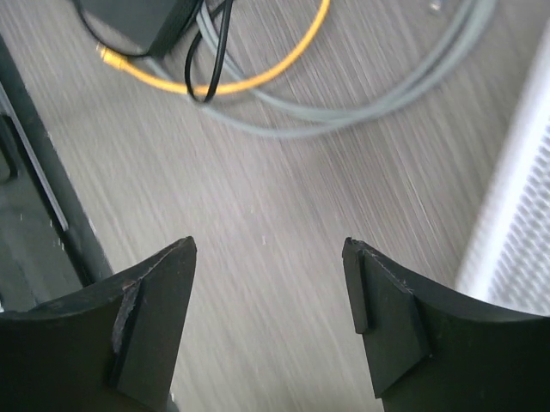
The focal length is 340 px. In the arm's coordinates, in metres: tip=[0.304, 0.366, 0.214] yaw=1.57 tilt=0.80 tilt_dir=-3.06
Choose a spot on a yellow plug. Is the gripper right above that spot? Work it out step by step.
Yellow plug: pixel (112, 57)
Where the gripper would land: (289, 207)
Offset right in the image: about -0.173 m
Offset up in the image: about 0.146 m
Image right, in the arm's axes = (cos(yaw), sin(yaw)) = (cos(1.57), sin(1.57)) = (0.001, 1.000)
Image up, in the arm's axes = (-sin(yaw), cos(yaw)) = (-1.000, 0.001)
Move = offset right * image right + offset up * image up = -0.173 * (0.001, 1.000) + 0.146 * (-1.000, 0.001) = (-0.146, -0.173) m
Target = tip + move = (0.304, 0.366) + (-0.146, -0.173) = (0.158, 0.193) m
Distance to move = sqrt((-0.146)^2 + (-0.173)^2) = 0.226 m
Lined up (within 0.02 m)? 0.226 >= 0.02, so no
